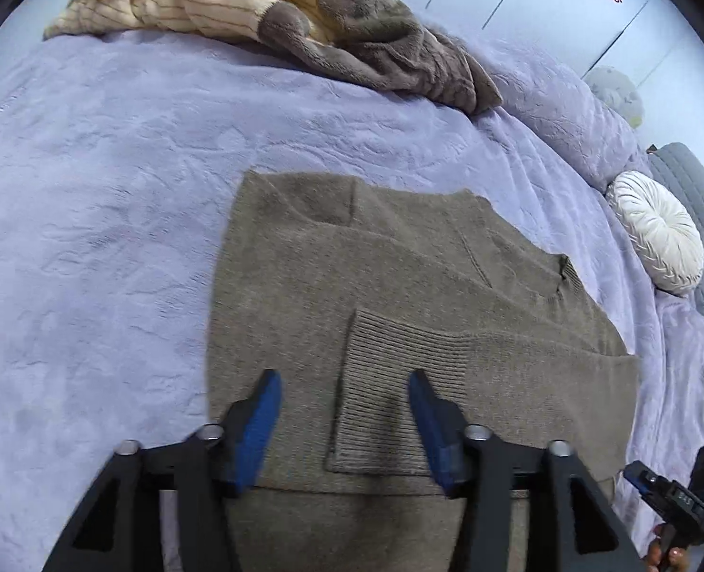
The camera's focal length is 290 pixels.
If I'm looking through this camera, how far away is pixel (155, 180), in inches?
Maybe 5.5 in.
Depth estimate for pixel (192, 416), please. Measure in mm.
Close to 106 mm.
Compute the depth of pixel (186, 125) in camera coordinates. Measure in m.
That's 0.161 m.
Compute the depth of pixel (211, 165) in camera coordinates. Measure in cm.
The depth is 15.6 cm.
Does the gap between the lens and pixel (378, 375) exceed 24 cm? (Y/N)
N.
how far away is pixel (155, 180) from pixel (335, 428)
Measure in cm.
Looks like 16.9 cm.
